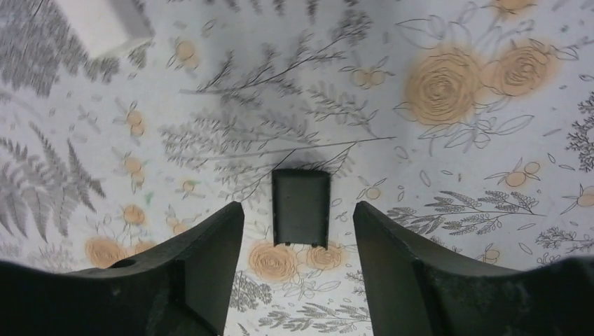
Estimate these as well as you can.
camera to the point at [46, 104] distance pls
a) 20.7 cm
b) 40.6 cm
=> a) 20.7 cm
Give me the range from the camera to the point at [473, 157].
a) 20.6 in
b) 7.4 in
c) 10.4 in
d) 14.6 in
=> b) 7.4 in
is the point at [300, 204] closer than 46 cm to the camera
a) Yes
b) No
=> a) Yes
